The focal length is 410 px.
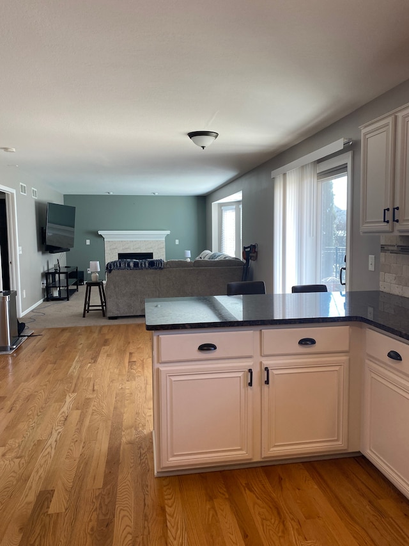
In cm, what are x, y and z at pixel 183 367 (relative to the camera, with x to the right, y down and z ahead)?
(-11, 49, 216)

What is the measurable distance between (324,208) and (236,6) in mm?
2910

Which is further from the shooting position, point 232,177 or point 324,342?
point 232,177

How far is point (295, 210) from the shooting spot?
17.1ft

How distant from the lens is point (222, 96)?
128 inches

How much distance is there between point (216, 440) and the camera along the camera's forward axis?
7.29ft

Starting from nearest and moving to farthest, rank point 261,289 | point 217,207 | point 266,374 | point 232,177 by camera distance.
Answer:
point 266,374 → point 261,289 → point 232,177 → point 217,207

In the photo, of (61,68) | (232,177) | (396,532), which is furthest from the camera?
(232,177)

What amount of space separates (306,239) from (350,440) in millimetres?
2984

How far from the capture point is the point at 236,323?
7.11 feet

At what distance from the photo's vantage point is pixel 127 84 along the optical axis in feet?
9.75

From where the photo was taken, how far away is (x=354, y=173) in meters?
3.67

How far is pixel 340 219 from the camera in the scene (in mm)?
4215

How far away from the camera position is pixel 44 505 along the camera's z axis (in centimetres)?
202

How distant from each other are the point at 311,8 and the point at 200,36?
0.60m

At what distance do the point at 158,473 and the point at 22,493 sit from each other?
696mm

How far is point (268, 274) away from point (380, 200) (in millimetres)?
3480

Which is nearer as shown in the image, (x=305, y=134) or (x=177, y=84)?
(x=177, y=84)

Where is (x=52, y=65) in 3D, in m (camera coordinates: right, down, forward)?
(-0.97, -1.32, 2.62)

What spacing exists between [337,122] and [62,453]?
3.64 m

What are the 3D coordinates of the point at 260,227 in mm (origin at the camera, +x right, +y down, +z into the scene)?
(879, -713, 6465)

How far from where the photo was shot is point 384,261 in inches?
126

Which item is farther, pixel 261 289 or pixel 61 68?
pixel 261 289
